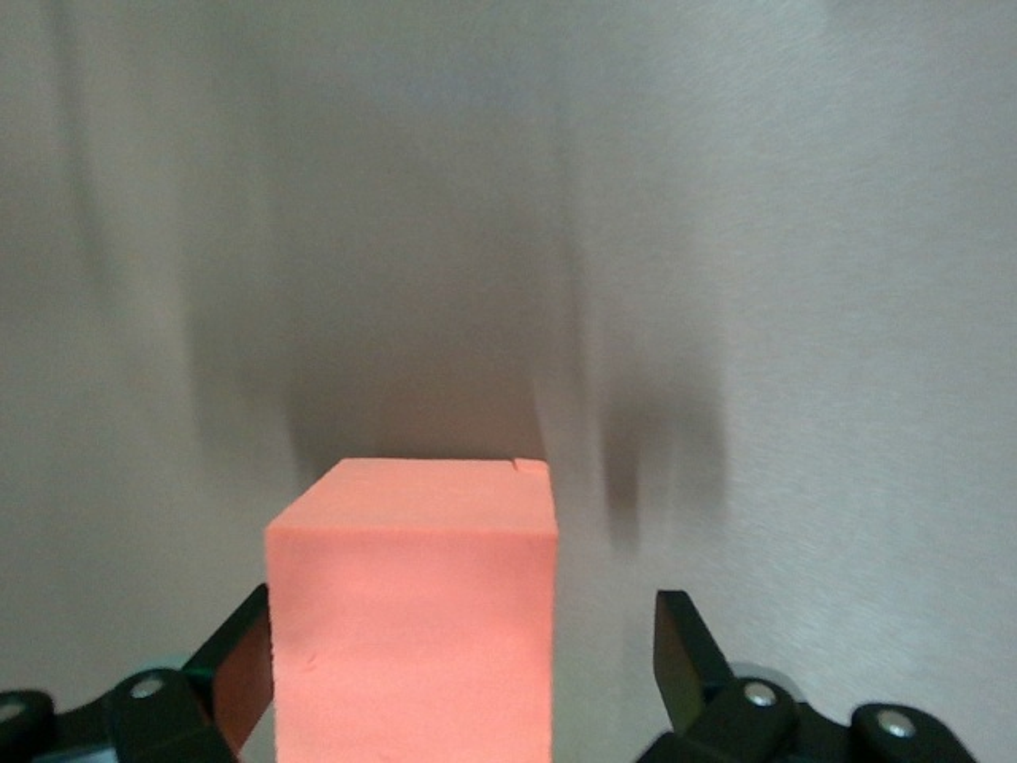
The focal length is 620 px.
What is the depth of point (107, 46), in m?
0.193
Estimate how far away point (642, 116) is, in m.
0.163
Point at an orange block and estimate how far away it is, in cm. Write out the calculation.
Position in the image: (410, 568)
Edges: (270, 611), (552, 611)
Apparent span = 552 - 270 = 282 px
True span ≈ 5.7 cm
Distance = focal length × true span / apparent span = 620 × 5.7 / 282 = 12.5 cm
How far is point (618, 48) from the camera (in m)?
0.162
